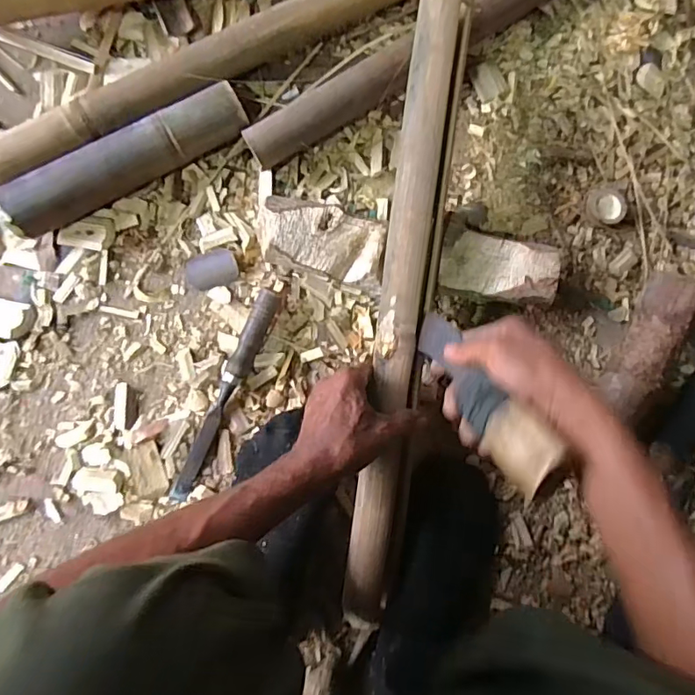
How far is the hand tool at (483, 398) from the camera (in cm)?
42.2
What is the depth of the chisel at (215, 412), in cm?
55.1
